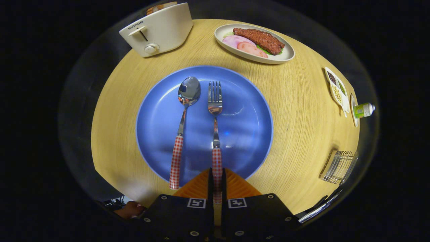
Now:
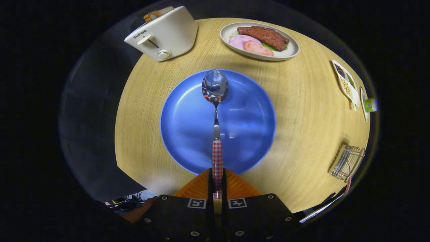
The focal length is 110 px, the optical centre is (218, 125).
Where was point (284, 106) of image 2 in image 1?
[277, 111]
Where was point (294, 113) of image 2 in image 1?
[286, 119]
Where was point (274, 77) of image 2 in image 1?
[267, 80]
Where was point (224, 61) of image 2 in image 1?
[214, 60]
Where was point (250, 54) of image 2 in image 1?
[244, 55]
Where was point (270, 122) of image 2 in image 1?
[265, 127]
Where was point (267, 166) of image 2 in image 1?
[259, 176]
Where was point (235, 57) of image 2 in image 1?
[226, 57]
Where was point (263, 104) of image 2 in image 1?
[256, 108]
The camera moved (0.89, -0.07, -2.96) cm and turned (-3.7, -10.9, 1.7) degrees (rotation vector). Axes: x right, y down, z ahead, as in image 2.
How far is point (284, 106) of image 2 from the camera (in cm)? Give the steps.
Same point in image 1: (277, 111)
Lens distortion: too large to triangulate
Depth: about 17.9 cm
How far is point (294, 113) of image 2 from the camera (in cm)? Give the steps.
Same point in image 1: (286, 119)
Lens distortion: too large to triangulate
Depth: about 17.5 cm
